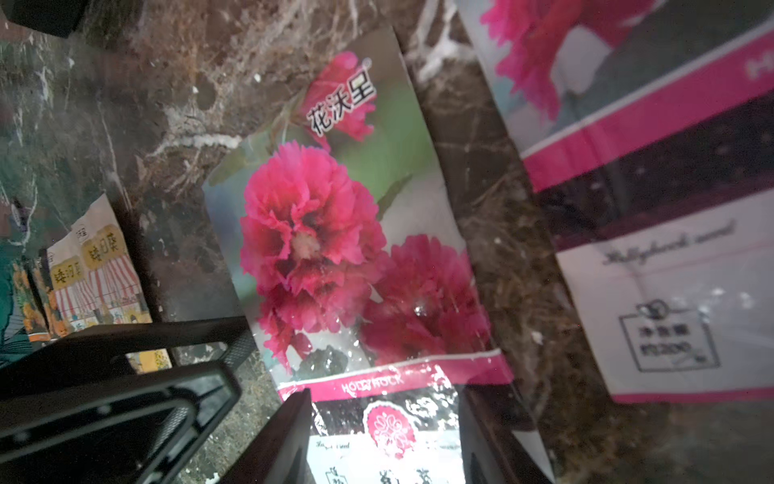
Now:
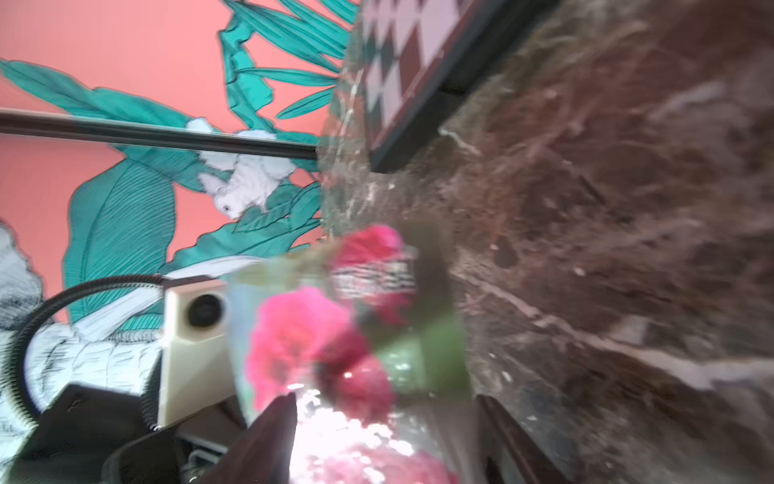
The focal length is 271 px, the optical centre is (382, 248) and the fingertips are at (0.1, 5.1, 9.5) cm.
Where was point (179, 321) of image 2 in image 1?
out of view
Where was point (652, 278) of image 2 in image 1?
[296, 58]
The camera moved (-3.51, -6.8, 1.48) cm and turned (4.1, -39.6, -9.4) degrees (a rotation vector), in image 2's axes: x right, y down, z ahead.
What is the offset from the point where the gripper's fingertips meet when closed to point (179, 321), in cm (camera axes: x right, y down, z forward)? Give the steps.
In image 1: out of view, so can't triangulate
Depth ≈ 14.9 cm
Right of the camera ≈ -11.2 cm
Down from the camera ≈ 3.7 cm
Offset = (right, down, depth) - fingertips = (-11.2, 3.7, 14.9) - (0.1, 5.1, 9.5) = (-11.3, -1.4, 5.4) cm
Between the fingers? no
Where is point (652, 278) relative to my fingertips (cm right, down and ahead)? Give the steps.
In image 1: (296, 58)
Lens distortion: small, but non-square pixels can throw off triangulation
Depth ≈ 8.7 cm
Right of the camera = (x - centre x) · depth / focal length = (652 - 382) · 8.7 / 271 = 8.7 cm
Down from the camera = (y - centre y) · depth / focal length = (278 - 248) · 8.7 / 271 = 1.0 cm
Offset = (right, down, depth) - fingertips = (8.7, 1.0, 8.7) - (0.1, 5.1, 9.5) = (8.6, -4.1, -0.8) cm
Between the fingers? no
